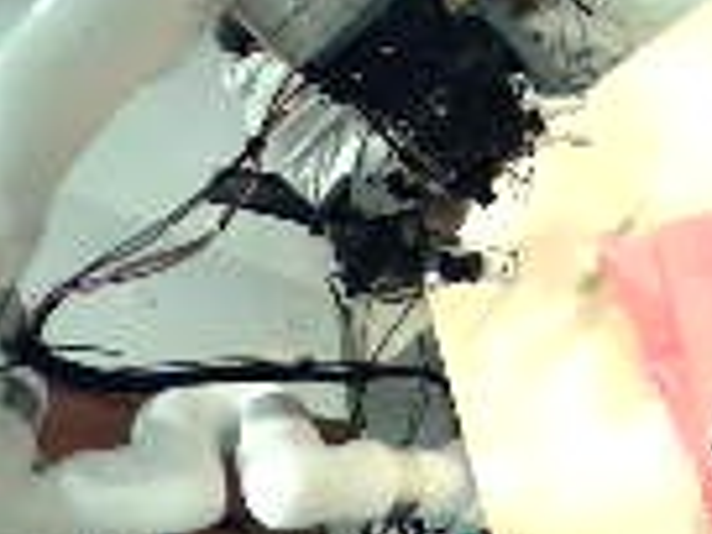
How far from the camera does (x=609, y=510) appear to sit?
281 mm

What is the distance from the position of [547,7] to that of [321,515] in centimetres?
287.5

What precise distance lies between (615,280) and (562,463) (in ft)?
0.690

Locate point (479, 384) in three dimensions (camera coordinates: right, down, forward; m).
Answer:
(0.162, 0.158, 0.499)

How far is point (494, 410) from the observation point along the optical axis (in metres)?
0.459

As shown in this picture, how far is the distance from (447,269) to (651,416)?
0.249 m

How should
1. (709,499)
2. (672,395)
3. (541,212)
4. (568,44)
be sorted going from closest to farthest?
1. (709,499)
2. (672,395)
3. (541,212)
4. (568,44)

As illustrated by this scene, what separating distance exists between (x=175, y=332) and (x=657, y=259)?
1851mm

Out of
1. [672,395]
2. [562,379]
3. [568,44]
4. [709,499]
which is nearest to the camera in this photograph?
[709,499]

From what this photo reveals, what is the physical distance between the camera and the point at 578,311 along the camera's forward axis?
410 millimetres

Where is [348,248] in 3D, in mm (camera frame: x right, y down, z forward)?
(-6, -14, 305)

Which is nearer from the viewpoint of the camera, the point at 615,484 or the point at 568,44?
the point at 615,484

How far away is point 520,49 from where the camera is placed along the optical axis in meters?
1.169

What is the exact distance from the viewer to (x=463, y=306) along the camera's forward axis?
1.934ft

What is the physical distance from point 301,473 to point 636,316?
34.9 cm

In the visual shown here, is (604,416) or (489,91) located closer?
(489,91)

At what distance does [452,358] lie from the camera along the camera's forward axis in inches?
22.23

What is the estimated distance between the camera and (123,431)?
1411mm

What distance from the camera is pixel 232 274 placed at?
7.162ft

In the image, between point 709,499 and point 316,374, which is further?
point 316,374

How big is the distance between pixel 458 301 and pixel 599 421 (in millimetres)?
305

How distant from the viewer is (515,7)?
7.853 ft

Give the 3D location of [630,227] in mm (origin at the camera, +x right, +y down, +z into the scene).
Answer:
(312, -60, 390)
